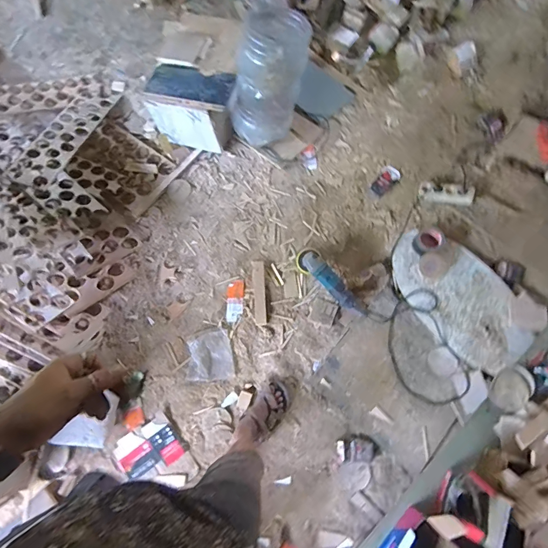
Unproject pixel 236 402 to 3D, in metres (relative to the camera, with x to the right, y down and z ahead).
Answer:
(-0.133, 0.454, 1.335)

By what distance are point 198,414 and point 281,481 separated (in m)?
0.359

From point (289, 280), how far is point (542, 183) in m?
1.206

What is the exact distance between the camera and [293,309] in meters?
1.458

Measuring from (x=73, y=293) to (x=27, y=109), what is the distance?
1138 millimetres

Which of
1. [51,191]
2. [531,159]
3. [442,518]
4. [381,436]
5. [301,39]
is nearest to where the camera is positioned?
[442,518]

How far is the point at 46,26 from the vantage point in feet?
7.020

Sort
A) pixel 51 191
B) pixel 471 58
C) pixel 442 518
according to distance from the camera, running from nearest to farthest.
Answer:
pixel 442 518
pixel 51 191
pixel 471 58

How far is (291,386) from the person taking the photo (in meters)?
1.341

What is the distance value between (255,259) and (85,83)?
1.390 metres

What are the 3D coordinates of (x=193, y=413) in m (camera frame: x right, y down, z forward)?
(-0.283, 0.495, 1.332)

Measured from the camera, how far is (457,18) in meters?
2.072

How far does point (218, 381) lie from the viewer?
53.69 inches

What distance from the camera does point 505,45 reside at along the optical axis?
204.5 centimetres

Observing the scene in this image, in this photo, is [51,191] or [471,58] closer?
[51,191]

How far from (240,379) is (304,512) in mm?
471

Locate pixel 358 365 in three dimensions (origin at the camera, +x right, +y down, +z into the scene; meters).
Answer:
(0.308, 0.332, 1.368)

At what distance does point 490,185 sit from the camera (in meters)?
1.667

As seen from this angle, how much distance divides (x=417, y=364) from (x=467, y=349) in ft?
0.646

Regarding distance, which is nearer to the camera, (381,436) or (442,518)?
(442,518)

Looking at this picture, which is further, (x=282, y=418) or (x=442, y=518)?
(x=282, y=418)

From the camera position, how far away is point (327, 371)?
4.397 feet

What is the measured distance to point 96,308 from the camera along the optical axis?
4.796 ft
